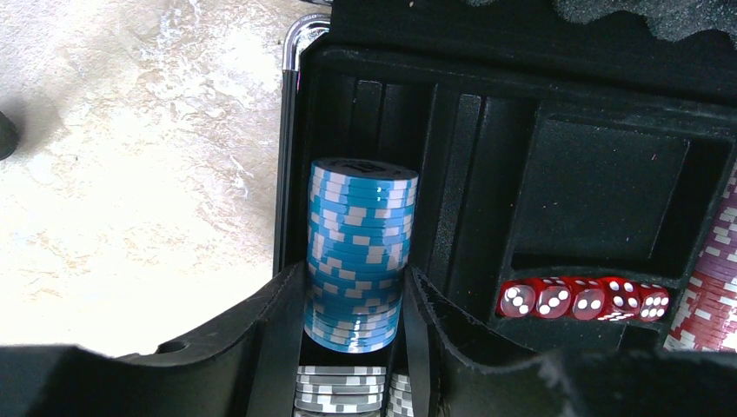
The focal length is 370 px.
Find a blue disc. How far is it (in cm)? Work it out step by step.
Position in the image: (359, 212)
Edge pixels: (310, 204), (411, 213)
Apparent size = √((411 - 310)² + (213 - 204)²) = 101 px
Real size ≈ 3.6 cm
Distance from the camera = focal length × real size / apparent size = 370 × 3.6 / 101 = 13.2 cm
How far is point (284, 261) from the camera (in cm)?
13.9
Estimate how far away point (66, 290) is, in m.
0.165
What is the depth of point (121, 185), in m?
0.156
